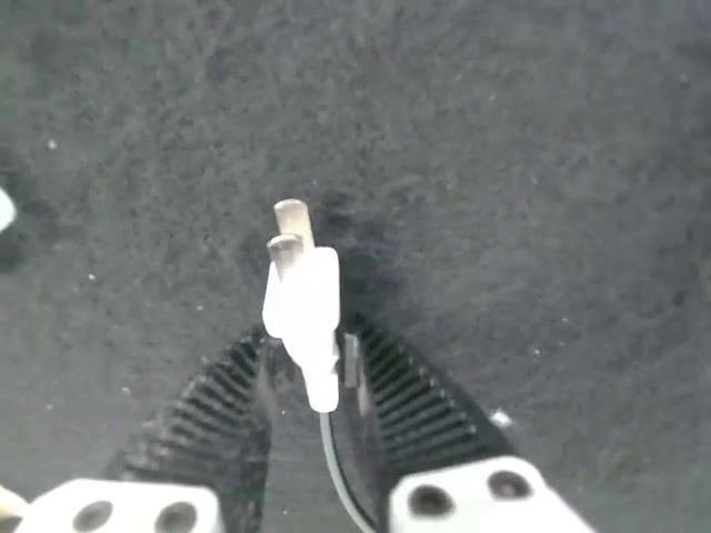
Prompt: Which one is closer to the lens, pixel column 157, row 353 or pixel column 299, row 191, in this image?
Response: Pixel column 299, row 191

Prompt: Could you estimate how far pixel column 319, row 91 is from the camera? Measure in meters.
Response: 0.103 meters

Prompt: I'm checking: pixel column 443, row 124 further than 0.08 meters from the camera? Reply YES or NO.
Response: YES

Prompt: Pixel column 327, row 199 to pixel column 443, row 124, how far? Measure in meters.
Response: 0.030 meters

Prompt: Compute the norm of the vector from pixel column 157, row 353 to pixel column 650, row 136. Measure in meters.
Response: 0.129 meters

